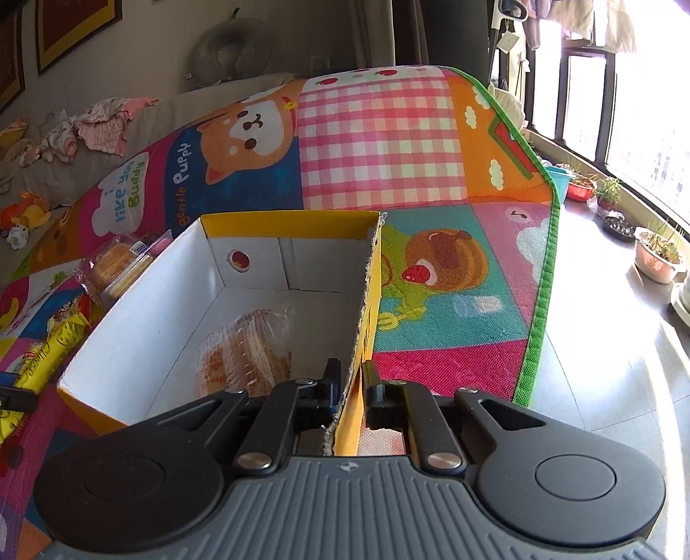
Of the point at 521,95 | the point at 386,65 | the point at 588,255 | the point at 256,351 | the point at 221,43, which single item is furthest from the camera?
the point at 521,95

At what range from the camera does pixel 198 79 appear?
0.891m

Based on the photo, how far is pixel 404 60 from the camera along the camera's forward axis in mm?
578

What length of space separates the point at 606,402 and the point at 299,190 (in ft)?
3.272

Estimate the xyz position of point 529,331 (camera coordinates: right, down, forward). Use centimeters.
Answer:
(14.3, 3.2, 22.8)

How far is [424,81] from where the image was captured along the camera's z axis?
35.0cm

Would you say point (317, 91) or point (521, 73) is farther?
point (521, 73)

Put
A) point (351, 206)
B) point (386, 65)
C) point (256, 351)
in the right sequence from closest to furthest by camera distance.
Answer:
point (256, 351), point (351, 206), point (386, 65)

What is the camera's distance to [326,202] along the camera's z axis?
0.368m

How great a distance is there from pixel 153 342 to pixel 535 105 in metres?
3.622

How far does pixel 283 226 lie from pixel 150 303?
0.362ft

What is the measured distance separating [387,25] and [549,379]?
101.7cm

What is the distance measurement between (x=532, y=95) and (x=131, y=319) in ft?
11.944

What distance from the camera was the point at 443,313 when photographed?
25.3 centimetres

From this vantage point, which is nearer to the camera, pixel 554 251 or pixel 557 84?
pixel 554 251

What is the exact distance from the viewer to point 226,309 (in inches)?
9.70

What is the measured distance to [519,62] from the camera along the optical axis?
214.6 centimetres

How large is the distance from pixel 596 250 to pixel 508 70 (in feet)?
7.141

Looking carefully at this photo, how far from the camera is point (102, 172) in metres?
0.954

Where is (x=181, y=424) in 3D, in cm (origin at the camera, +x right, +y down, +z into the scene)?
(-4.2, 3.3, 6.7)

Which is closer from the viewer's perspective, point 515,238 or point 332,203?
point 515,238

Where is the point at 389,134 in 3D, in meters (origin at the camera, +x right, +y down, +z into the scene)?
(0.047, -0.190, 0.354)

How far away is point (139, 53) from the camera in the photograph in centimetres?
84.2
